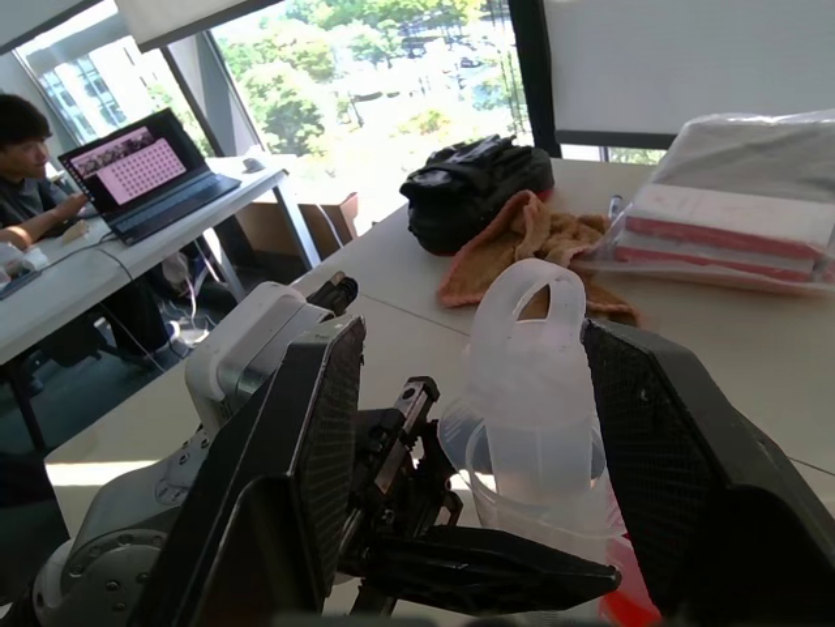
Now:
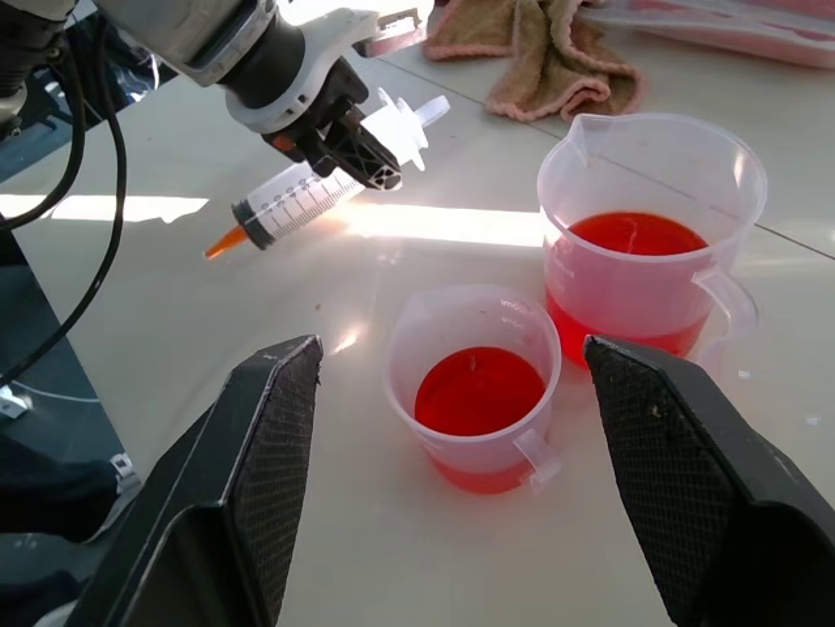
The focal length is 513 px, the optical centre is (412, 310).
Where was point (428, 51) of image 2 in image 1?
[442, 300]
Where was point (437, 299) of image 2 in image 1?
hidden
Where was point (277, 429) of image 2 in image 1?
on the gripper
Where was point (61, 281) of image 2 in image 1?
hidden
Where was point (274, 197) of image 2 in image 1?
hidden
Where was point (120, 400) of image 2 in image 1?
out of view
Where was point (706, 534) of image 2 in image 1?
on the gripper
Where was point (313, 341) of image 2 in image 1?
on the gripper
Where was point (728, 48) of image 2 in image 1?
[711, 284]
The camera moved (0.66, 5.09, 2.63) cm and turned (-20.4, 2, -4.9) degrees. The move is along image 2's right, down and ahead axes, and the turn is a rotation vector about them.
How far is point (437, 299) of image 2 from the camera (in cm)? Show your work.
Same point in image 1: hidden, so can't triangulate
Depth by eye ≈ 24.2 cm
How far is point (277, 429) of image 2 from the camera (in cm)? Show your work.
Same point in image 1: it moves with the camera, so can't triangulate
Depth by eye ≈ 7.1 cm
